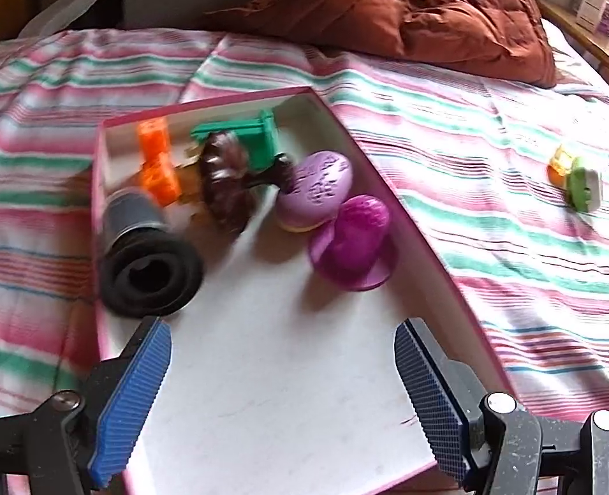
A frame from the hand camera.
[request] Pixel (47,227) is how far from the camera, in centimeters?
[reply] About 24.4 centimeters
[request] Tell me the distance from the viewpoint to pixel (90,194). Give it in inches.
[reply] About 10.5 inches
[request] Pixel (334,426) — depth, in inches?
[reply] About 7.3 inches
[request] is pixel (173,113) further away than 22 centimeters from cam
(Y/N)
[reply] Y
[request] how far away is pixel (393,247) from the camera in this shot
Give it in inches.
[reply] About 10.1 inches
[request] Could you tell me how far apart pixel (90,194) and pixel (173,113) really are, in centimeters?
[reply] About 9.5 centimeters
